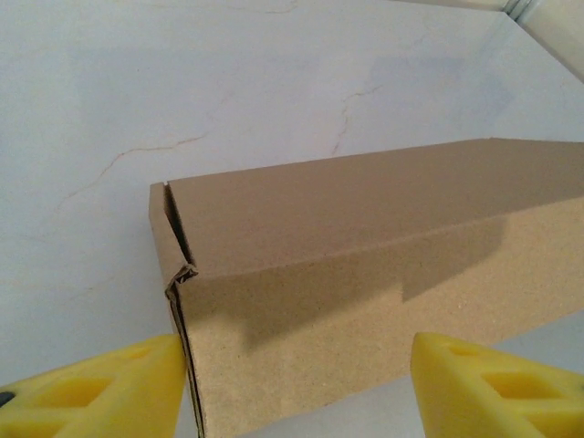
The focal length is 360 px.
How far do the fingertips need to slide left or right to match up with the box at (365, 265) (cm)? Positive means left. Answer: -1.9
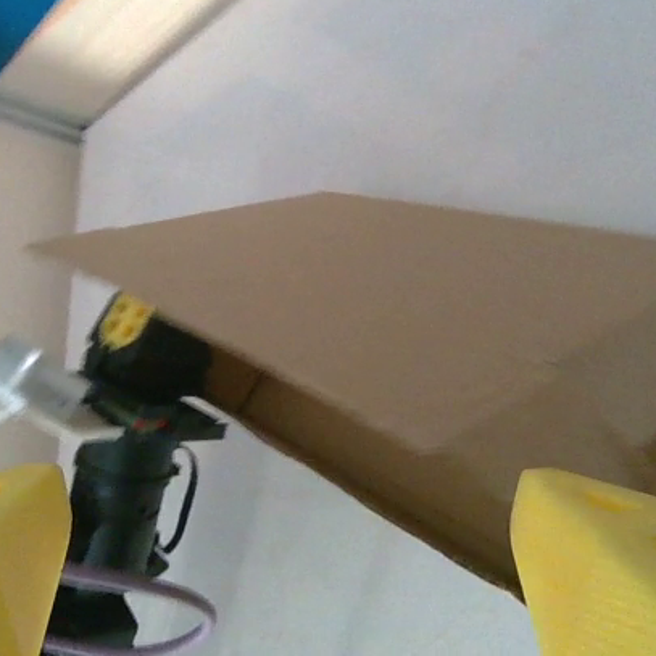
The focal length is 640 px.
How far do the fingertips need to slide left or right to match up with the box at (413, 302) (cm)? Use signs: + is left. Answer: -4.1
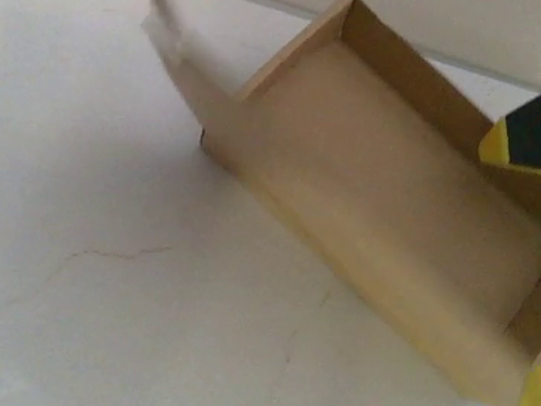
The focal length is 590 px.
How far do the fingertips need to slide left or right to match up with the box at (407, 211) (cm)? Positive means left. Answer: -14.9
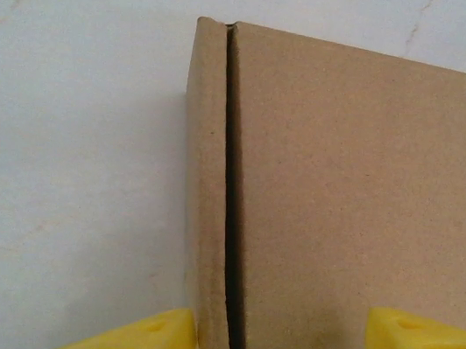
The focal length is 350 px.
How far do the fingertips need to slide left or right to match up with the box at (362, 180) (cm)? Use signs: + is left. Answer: -2.7
